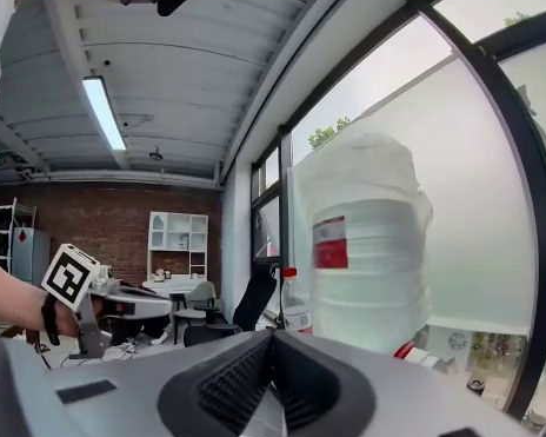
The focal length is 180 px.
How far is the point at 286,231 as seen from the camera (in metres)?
1.564

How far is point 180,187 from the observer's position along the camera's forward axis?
10.195ft

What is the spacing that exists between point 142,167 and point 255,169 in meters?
2.282

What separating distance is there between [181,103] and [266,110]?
1257 mm

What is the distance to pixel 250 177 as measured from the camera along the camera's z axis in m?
2.566

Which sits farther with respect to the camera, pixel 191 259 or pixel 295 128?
pixel 191 259

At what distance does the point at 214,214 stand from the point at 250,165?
1.266 meters

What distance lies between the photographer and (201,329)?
1.072 metres

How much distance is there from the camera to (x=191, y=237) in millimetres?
2978

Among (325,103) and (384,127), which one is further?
(325,103)

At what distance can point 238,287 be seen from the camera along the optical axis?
7.562 ft

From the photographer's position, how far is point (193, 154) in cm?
292.6

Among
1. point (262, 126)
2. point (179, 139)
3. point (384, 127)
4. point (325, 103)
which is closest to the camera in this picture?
point (384, 127)

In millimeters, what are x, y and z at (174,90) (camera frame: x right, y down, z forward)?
(-1200, -1606, 1824)

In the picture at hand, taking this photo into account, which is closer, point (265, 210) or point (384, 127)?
point (384, 127)

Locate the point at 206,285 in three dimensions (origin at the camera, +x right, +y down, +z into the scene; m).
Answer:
(-0.939, 0.924, 2.289)

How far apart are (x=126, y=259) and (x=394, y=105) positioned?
3907 mm

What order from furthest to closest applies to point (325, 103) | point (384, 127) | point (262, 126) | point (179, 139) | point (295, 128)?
point (179, 139)
point (262, 126)
point (295, 128)
point (325, 103)
point (384, 127)

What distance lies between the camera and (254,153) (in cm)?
251.7

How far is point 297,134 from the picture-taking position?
61.13 inches

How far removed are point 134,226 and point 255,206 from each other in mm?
2263

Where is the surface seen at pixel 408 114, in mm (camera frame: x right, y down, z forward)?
(634, -510, 667)

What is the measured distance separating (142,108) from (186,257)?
95.42 inches
